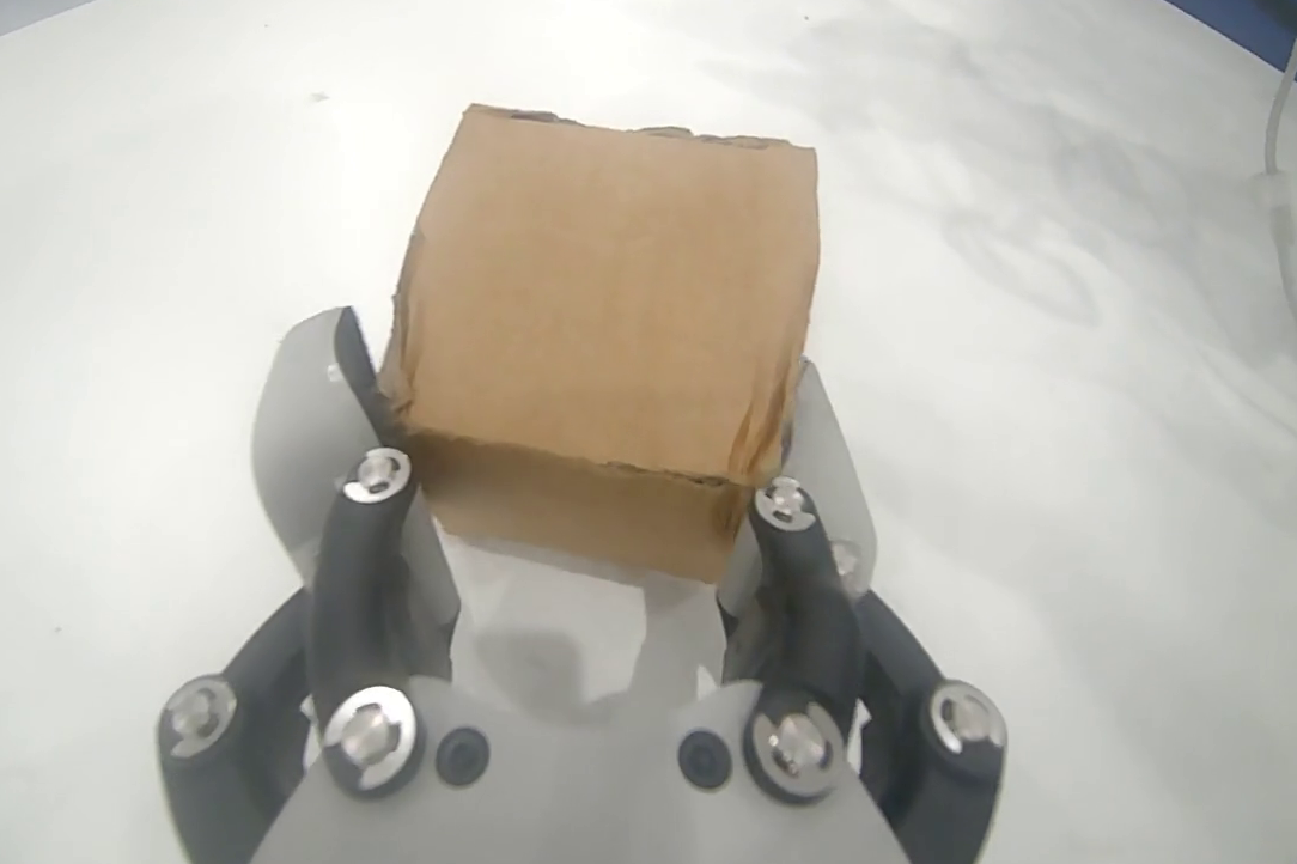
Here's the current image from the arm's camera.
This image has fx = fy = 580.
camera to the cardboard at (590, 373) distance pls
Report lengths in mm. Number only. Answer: 98
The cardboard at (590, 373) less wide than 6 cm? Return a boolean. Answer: false
